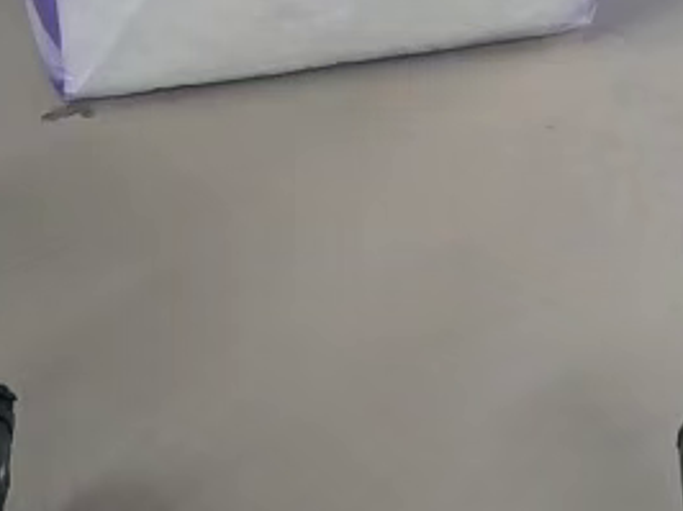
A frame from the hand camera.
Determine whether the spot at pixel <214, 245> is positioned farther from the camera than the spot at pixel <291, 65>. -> No
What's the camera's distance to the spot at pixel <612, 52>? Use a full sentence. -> Seen from the camera, the spot at pixel <612, 52> lies at a depth of 0.187 meters.
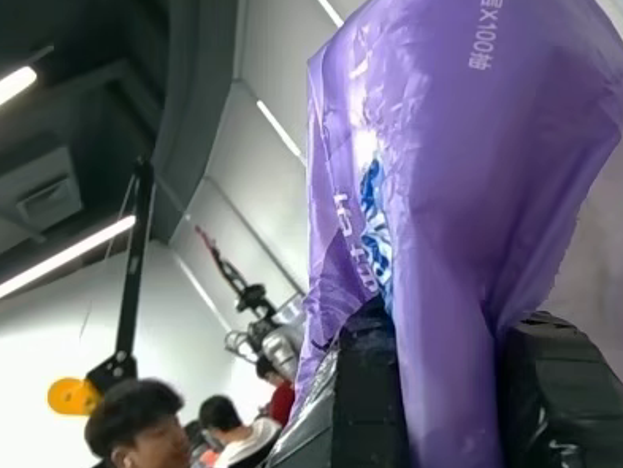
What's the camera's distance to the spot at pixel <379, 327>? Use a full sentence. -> Seen from the camera, the spot at pixel <379, 327> lies at a depth of 0.083 meters.
